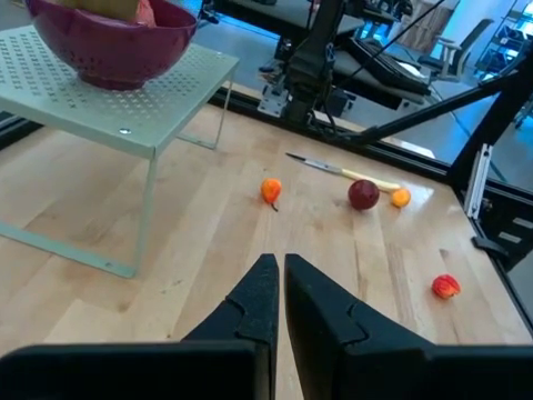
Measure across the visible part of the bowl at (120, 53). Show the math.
Real size ~ 11.8 cm
Opposite edges: (47, 45), (188, 45)
Apparent size = 188 - 47 = 141 px
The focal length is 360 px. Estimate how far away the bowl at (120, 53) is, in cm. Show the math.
Distance = focal length * real size / apparent size = 360 * 11.8 / 141 = 30.1 cm
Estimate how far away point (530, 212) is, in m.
0.76
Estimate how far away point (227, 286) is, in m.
0.39
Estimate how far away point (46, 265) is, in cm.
34.9
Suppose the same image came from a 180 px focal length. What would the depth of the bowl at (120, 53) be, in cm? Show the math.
Distance = focal length * real size / apparent size = 180 * 11.8 / 141 = 15.1 cm
